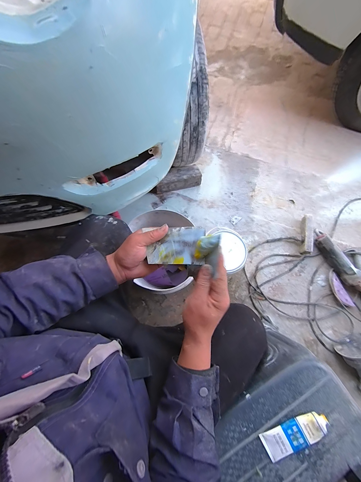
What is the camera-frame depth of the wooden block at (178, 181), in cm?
93.9
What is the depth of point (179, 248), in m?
0.394
